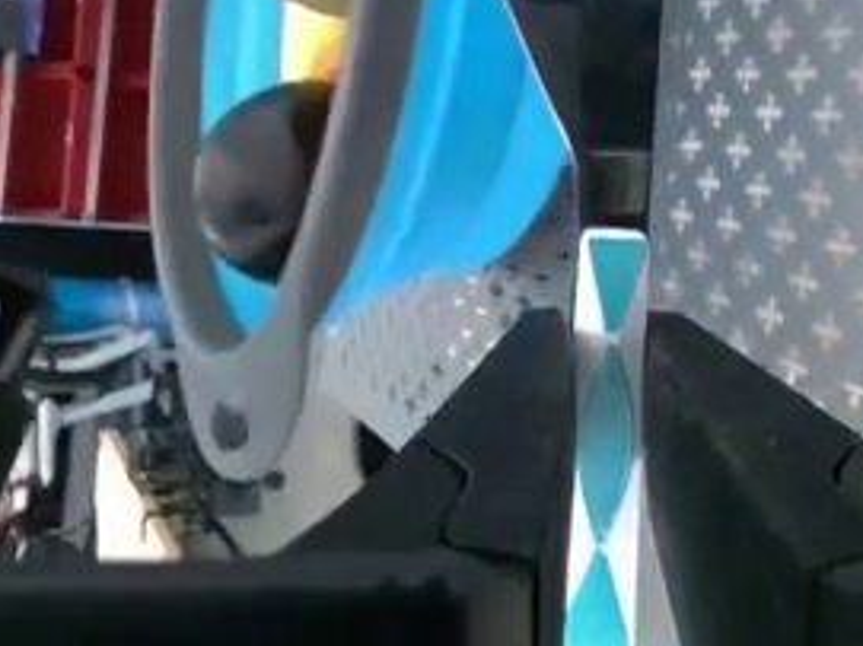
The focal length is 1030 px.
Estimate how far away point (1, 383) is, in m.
0.198
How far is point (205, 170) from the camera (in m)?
0.280
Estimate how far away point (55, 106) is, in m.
3.928
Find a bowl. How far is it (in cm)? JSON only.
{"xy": [441, 84], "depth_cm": 20.7}
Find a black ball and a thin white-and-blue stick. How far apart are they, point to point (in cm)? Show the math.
Black ball: pixel (253, 176), depth: about 26.9 cm
Thin white-and-blue stick: pixel (600, 370), depth: about 10.1 cm
Gap in the image plane: about 7.9 cm
Depth gap = 26.9 - 10.1 = 16.8 cm
Total distance = sqrt(gap in the image plane^2 + depth gap^2) = sqrt(7.9^2 + 16.8^2) = 18.6 cm
